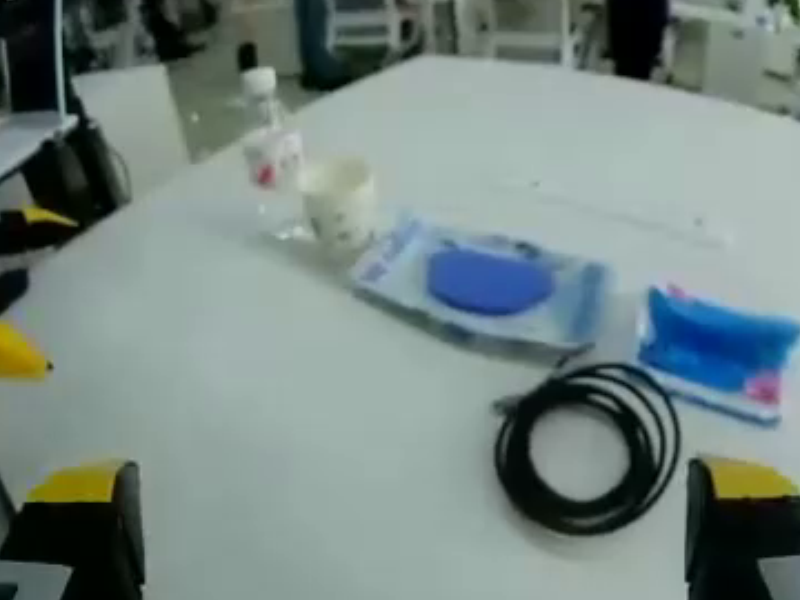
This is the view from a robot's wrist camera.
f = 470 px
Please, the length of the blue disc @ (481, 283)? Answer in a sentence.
At full length, the blue disc @ (481, 283) measures close to 10.2 centimeters.

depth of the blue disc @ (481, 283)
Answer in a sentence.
Relative to the camera, the blue disc @ (481, 283) sits at a depth of 38.3 centimeters.

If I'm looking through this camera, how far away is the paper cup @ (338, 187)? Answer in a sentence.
In this image, the depth of the paper cup @ (338, 187) is roughly 43.4 centimeters.

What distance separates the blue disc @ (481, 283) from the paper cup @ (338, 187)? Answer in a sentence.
The straight-line distance between the blue disc @ (481, 283) and the paper cup @ (338, 187) is 16.0 centimeters.

